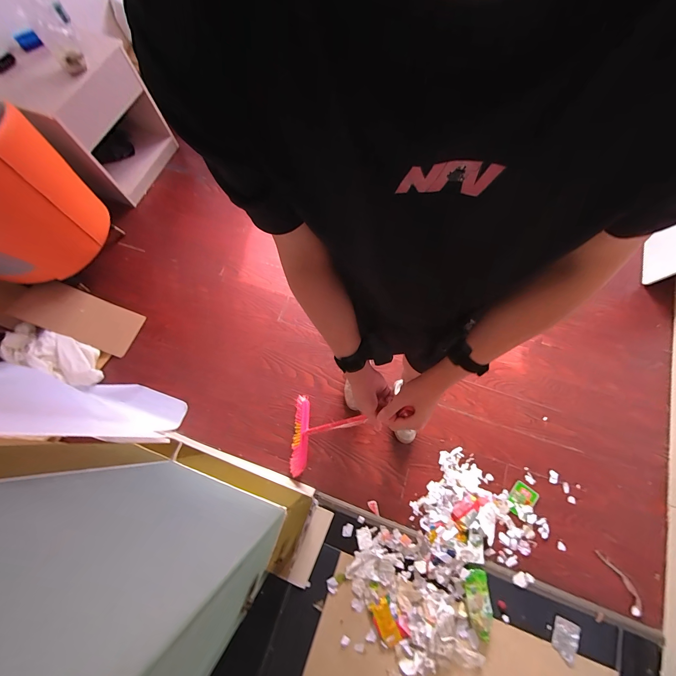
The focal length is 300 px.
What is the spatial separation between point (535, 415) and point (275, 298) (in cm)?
136.9

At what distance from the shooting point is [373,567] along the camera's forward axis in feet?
3.880

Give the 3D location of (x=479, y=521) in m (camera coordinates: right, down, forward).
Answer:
(0.566, 0.733, 1.214)

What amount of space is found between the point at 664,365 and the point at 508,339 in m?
1.706

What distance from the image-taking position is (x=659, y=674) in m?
1.046

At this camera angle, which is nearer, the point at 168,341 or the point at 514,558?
the point at 514,558

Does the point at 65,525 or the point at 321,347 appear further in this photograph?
the point at 321,347

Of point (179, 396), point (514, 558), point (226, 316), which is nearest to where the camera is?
point (514, 558)

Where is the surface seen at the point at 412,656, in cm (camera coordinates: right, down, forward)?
(26.6, 113.4, 108.2)

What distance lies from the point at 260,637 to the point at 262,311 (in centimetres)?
132.1

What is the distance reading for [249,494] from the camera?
4.027 feet

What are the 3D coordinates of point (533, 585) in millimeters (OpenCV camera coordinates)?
(739, 938, 1152)

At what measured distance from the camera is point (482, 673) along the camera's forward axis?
1064mm

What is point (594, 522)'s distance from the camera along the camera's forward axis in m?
1.214

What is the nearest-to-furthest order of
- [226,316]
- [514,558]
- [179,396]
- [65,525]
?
[65,525] < [514,558] < [179,396] < [226,316]

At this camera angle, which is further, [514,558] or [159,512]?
[514,558]

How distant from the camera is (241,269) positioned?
5.278ft

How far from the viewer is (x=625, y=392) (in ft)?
4.603

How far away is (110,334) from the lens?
4.844 feet

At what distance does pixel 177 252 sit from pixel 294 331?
82.9cm

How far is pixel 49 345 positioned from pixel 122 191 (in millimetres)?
847

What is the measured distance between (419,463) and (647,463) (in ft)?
3.134

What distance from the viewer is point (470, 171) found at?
8.86 inches
